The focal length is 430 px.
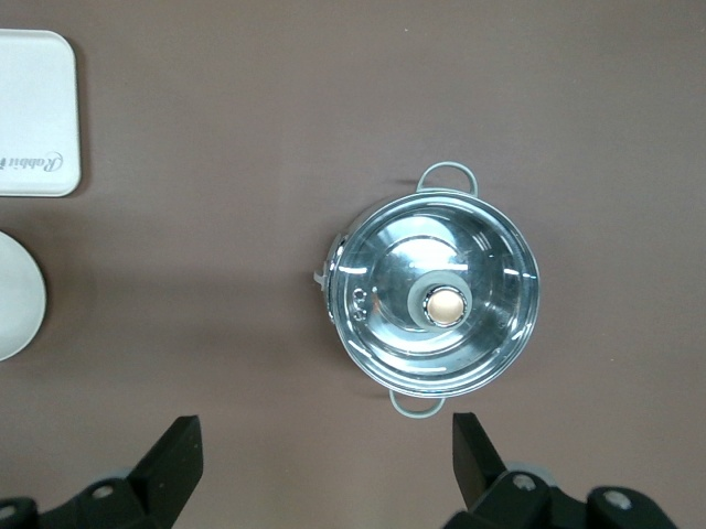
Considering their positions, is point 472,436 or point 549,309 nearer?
point 472,436

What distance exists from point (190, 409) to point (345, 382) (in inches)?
9.15

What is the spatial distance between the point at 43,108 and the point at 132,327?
32.8 centimetres

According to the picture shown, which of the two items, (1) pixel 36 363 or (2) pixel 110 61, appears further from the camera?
(1) pixel 36 363

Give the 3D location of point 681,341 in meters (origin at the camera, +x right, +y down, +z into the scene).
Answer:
(0.478, 0.110, 0.621)

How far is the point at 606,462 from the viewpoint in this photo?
63.6 cm

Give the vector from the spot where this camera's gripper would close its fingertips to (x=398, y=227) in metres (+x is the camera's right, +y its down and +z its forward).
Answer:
(0.065, -0.109, 0.380)

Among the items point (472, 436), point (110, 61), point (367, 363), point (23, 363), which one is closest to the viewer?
point (472, 436)

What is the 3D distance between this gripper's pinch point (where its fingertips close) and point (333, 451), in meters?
0.52

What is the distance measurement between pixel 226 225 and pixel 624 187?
567 millimetres

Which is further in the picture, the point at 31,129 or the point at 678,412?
the point at 678,412

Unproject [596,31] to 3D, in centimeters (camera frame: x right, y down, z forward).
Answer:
(33.0, -32.3, 58.0)

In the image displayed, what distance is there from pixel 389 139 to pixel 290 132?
138mm

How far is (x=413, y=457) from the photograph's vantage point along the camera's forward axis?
633 mm

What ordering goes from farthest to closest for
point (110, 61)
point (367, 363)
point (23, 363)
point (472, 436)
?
point (23, 363), point (110, 61), point (367, 363), point (472, 436)

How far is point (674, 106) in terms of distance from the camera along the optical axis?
590 millimetres

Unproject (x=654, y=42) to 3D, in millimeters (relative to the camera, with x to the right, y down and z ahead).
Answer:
(411, -308, 582)

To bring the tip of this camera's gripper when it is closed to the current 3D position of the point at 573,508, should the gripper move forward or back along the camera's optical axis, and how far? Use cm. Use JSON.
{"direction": "back", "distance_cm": 6.3}

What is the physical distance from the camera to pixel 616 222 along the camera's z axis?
605 millimetres

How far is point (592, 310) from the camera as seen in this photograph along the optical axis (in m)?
0.62

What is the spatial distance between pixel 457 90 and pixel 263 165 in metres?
0.29

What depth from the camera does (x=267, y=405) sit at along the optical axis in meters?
0.63

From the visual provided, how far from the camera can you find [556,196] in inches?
23.68

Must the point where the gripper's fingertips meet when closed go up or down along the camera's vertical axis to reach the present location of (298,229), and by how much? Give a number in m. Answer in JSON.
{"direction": "up", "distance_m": 0.111}

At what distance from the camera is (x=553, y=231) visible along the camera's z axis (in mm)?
606

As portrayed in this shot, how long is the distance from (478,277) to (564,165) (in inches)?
7.98

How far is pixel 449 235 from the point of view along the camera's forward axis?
1.884 ft
